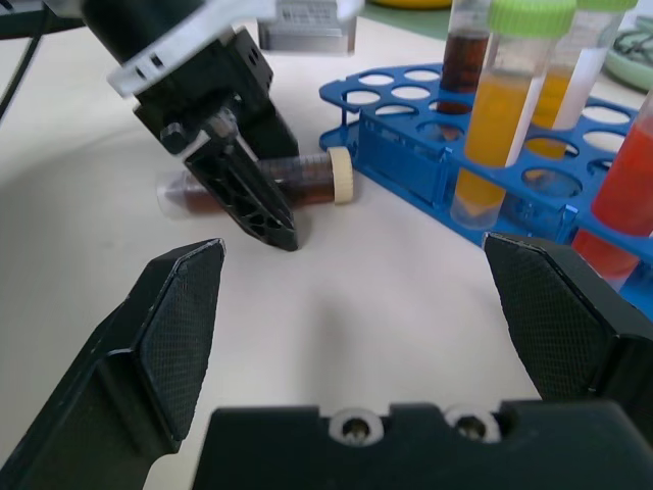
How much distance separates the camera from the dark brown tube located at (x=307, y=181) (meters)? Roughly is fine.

0.24 m

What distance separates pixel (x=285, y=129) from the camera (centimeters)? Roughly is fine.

24 cm

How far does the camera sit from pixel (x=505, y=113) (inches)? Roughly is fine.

8 in

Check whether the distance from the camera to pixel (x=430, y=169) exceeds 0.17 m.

yes

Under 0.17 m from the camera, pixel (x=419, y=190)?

no

